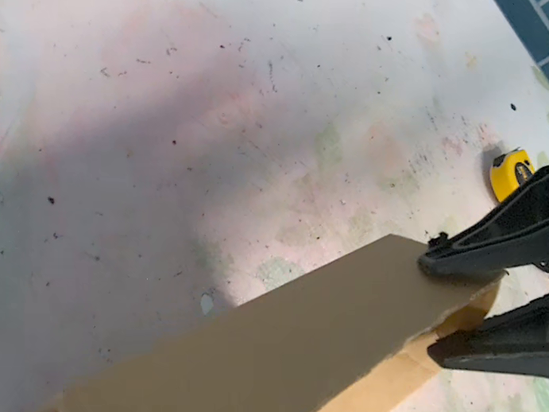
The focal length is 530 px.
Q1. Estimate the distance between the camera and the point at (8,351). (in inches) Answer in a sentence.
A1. Along the camera's viewing axis, the point at (8,351) is 10.9 inches out.

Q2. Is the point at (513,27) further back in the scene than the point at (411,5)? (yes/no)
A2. Yes

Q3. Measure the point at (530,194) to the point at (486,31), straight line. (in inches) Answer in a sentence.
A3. A straight line from the point at (530,194) to the point at (486,31) would be 19.1 inches long.

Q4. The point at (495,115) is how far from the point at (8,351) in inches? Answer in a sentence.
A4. The point at (495,115) lies at a distance from the point at (8,351) of about 20.3 inches.

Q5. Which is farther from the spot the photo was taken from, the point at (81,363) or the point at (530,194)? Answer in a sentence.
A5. Between the point at (81,363) and the point at (530,194), the object deeper in the scene is the point at (81,363).

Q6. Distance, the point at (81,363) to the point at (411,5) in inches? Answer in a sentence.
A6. Between the point at (81,363) and the point at (411,5), the distance is 18.4 inches.

